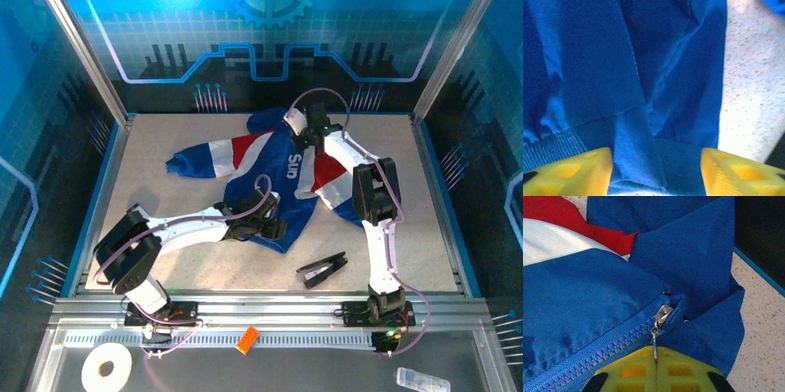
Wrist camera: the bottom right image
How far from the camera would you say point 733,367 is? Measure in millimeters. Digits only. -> 184
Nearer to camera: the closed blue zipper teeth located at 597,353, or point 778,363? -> closed blue zipper teeth located at 597,353
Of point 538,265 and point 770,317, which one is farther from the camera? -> point 770,317
